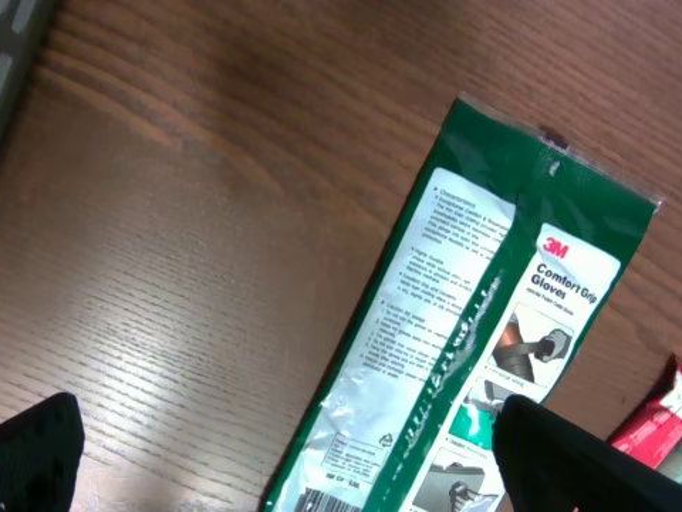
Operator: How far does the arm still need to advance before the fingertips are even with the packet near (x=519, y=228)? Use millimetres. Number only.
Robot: 166
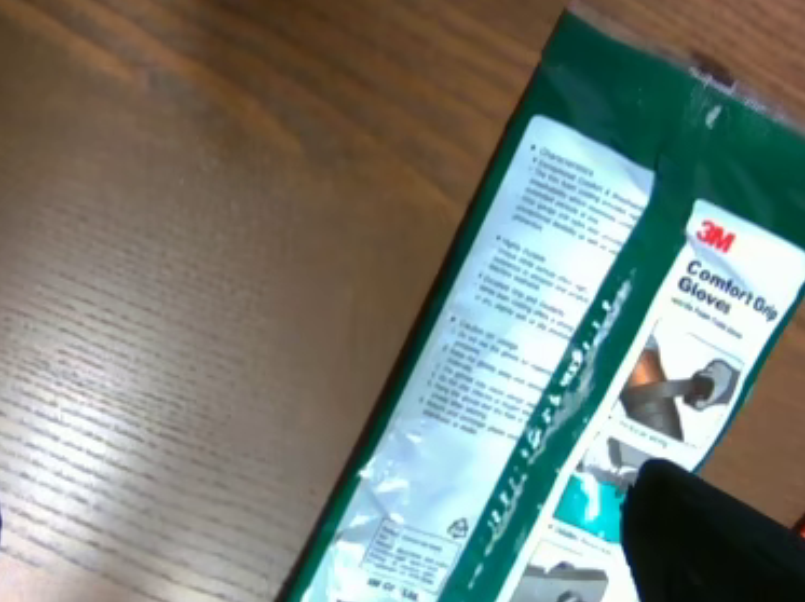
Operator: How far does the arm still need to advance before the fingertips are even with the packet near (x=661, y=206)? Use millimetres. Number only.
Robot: 166
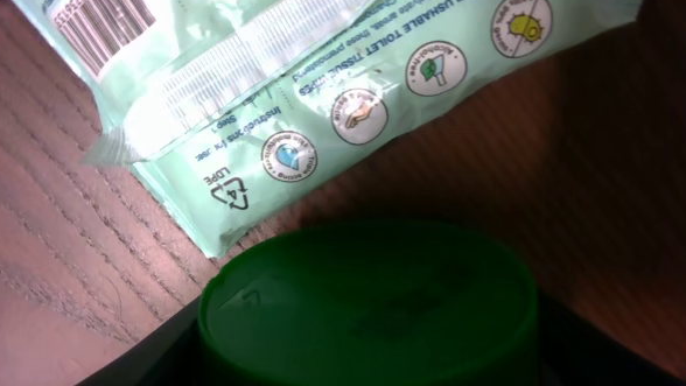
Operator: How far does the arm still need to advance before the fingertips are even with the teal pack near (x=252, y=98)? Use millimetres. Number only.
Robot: 11
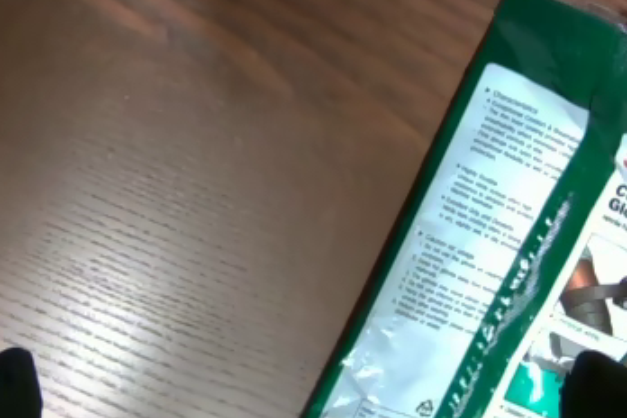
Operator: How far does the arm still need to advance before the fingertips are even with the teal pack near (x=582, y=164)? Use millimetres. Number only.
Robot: 161
